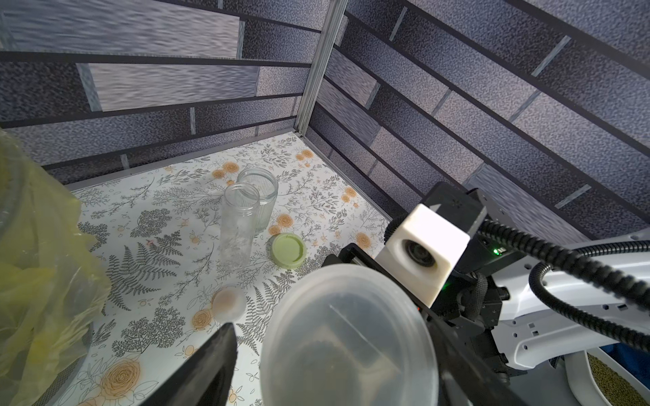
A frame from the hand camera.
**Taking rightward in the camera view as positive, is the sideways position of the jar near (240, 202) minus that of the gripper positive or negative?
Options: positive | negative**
negative

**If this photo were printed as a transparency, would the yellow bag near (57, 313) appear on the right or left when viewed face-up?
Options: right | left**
left

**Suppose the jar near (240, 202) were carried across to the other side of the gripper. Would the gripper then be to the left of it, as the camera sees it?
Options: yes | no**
yes

